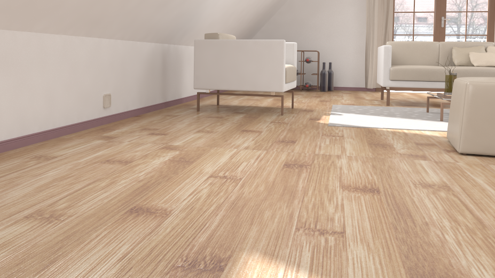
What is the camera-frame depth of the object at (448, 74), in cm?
405.6
